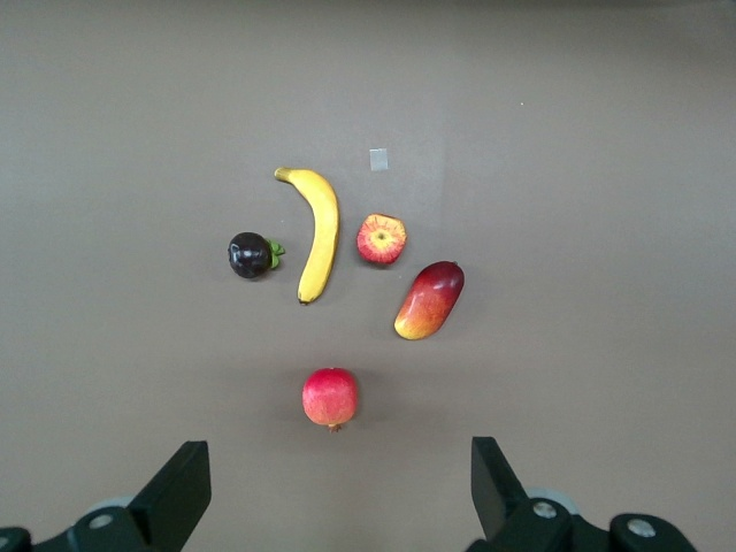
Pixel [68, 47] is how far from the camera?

24.2 in

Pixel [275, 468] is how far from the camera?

25.9 in

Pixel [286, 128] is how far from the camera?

24.6 in

